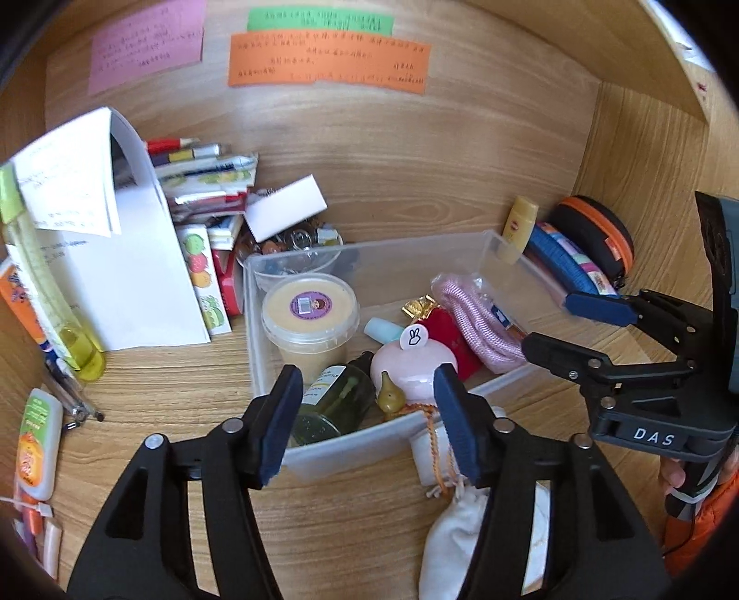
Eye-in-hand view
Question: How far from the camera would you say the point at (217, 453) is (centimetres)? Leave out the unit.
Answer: 6.0

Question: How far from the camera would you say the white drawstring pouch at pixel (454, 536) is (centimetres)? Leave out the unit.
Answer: 10.4

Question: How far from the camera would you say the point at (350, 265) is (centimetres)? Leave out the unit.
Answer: 24.9

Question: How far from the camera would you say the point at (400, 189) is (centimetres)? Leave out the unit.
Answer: 32.3

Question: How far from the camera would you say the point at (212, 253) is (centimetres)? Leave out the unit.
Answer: 19.9

